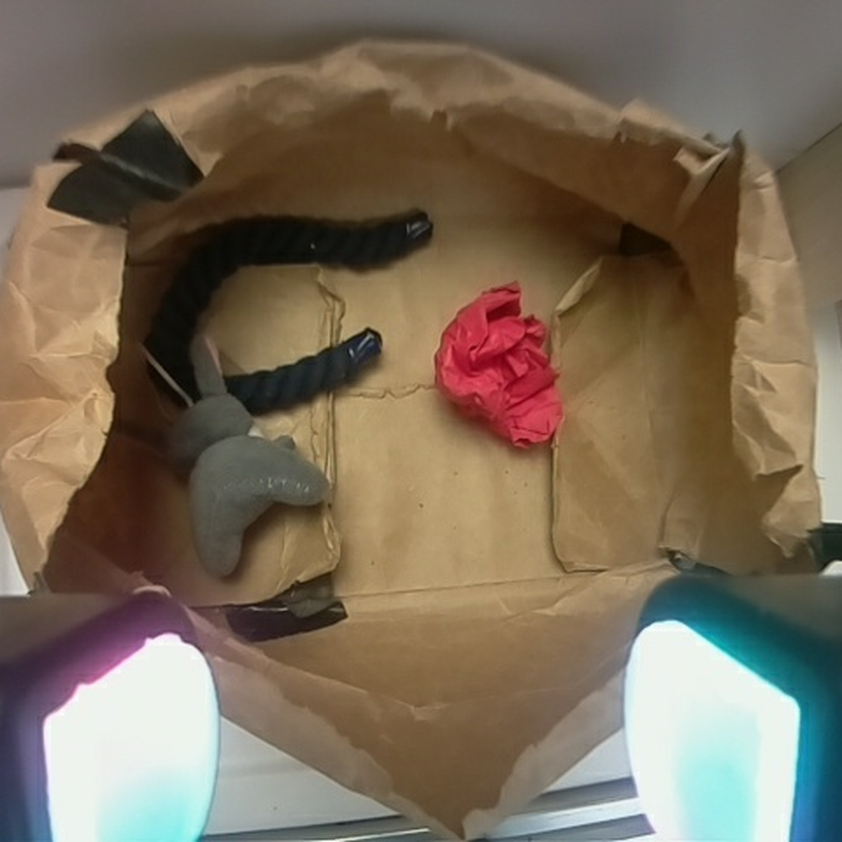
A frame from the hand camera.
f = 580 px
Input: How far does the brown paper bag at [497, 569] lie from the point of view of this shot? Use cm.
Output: 26.6cm
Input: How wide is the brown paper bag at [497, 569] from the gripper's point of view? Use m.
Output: 0.232m
